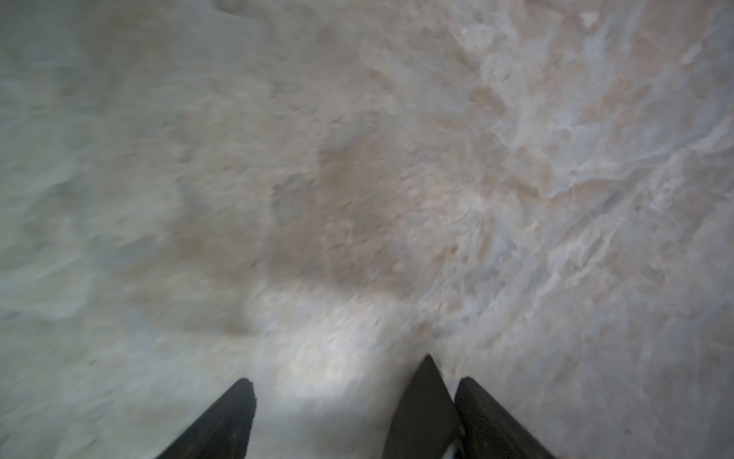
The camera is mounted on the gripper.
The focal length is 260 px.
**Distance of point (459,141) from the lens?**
10.7 centimeters

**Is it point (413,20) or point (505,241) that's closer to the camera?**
point (413,20)

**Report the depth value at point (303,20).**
9.2 centimeters

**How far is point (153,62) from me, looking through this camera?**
8.9 centimeters

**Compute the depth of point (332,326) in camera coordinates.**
11.6 centimeters

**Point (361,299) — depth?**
11.5 centimeters

